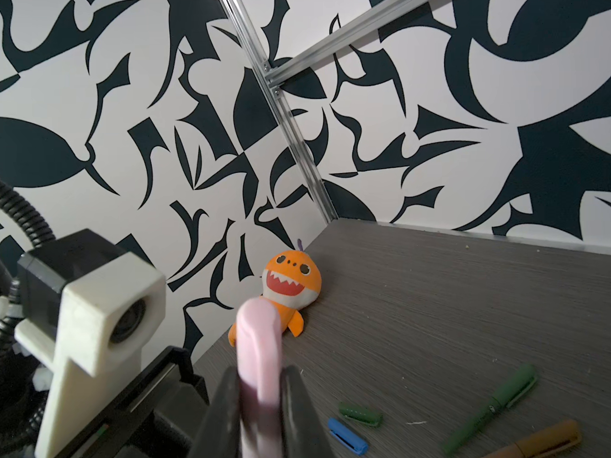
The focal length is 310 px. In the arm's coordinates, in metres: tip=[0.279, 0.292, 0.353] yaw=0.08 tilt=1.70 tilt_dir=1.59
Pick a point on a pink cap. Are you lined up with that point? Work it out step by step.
Pink cap: at (257, 340)
Where the gripper would land if lowered straight down: (257, 381)
Gap right in the picture ≈ 0.009 m
Gap up in the picture ≈ -0.007 m (measured parallel to the ground, though from here the point appears above the landing spot)
Picture right, in the arm's axes = (cos(yaw), sin(yaw)) = (cos(0.08), sin(0.08)) = (0.997, 0.080)
Picture up, in the arm's axes = (-sin(yaw), cos(yaw)) = (-0.080, 0.997)
Move = gap right × picture right + gap up × picture up = 0.009 × (0.997, 0.080) + (-0.007) × (-0.080, 0.997) = (0.010, -0.006) m
New position = tip + move = (0.279, 0.292) + (0.010, -0.006) = (0.289, 0.286) m
Distance to move = √(0.010² + (-0.006)²) = 0.012 m
Lined up (within 0.02 m)? 0.012 < 0.02, so yes
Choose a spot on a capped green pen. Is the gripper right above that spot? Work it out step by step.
Capped green pen: at (492, 407)
Where the gripper would land if lowered straight down: (257, 381)
Gap right in the picture ≈ 0.123 m
Gap up in the picture ≈ 0.179 m (measured parallel to the ground, though from here the point appears below the landing spot)
Picture right, in the arm's axes = (cos(yaw), sin(yaw)) = (cos(0.08), sin(0.08)) = (0.997, 0.080)
Picture up, in the arm's axes = (-sin(yaw), cos(yaw)) = (-0.080, 0.997)
Move = gap right × picture right + gap up × picture up = 0.123 × (0.997, 0.080) + 0.179 × (-0.080, 0.997) = (0.108, 0.188) m
New position = tip + move = (0.279, 0.292) + (0.108, 0.188) = (0.387, 0.480) m
Distance to move = √(0.108² + 0.188²) = 0.217 m
Lined up (within 0.02 m)? 0.217 ≥ 0.02, so no
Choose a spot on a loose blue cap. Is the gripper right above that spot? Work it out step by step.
Loose blue cap: at (348, 436)
Where the gripper would land if lowered straight down: (257, 381)
Gap right in the picture ≈ -0.043 m (measured parallel to the ground, though from here the point appears right of the landing spot)
Gap up in the picture ≈ 0.206 m (measured parallel to the ground, though from here the point appears below the landing spot)
Picture right, in the arm's axes = (cos(yaw), sin(yaw)) = (cos(0.08), sin(0.08)) = (0.997, 0.080)
Picture up, in the arm's axes = (-sin(yaw), cos(yaw)) = (-0.080, 0.997)
Move = gap right × picture right + gap up × picture up = -0.043 × (0.997, 0.080) + 0.206 × (-0.080, 0.997) = (-0.059, 0.202) m
New position = tip + move = (0.279, 0.292) + (-0.059, 0.202) = (0.220, 0.494) m
Distance to move = √((-0.059)² + 0.202²) = 0.210 m
Lined up (within 0.02 m)? 0.210 ≥ 0.02, so no
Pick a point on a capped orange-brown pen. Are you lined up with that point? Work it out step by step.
Capped orange-brown pen: at (522, 450)
Where the gripper would land if lowered straight down: (257, 381)
Gap right in the picture ≈ 0.121 m
Gap up in the picture ≈ 0.137 m (measured parallel to the ground, though from here the point appears below the landing spot)
Picture right, in the arm's axes = (cos(yaw), sin(yaw)) = (cos(0.08), sin(0.08)) = (0.997, 0.080)
Picture up, in the arm's axes = (-sin(yaw), cos(yaw)) = (-0.080, 0.997)
Move = gap right × picture right + gap up × picture up = 0.121 × (0.997, 0.080) + 0.137 × (-0.080, 0.997) = (0.110, 0.146) m
New position = tip + move = (0.279, 0.292) + (0.110, 0.146) = (0.389, 0.438) m
Distance to move = √(0.110² + 0.146²) = 0.183 m
Lined up (within 0.02 m)? 0.183 ≥ 0.02, so no
